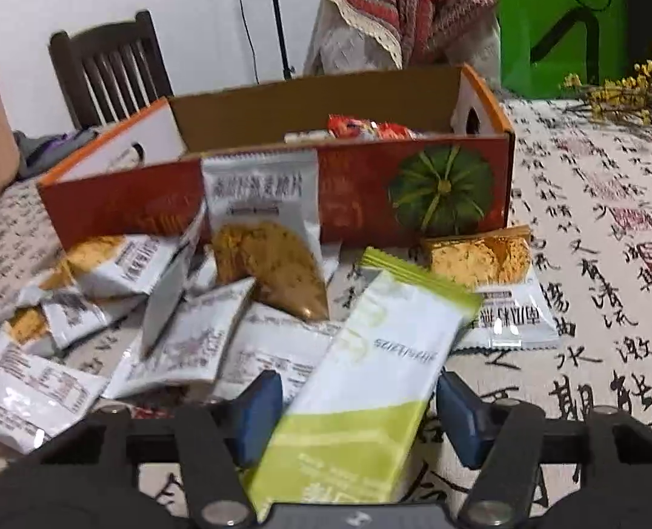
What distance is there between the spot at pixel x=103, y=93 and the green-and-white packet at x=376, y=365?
110.9 centimeters.

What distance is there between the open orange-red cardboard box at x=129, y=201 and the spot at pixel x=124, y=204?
0.6 centimeters.

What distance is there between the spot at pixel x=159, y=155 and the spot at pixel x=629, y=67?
62.0 centimeters.

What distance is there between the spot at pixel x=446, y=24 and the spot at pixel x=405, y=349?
111.5 centimeters.

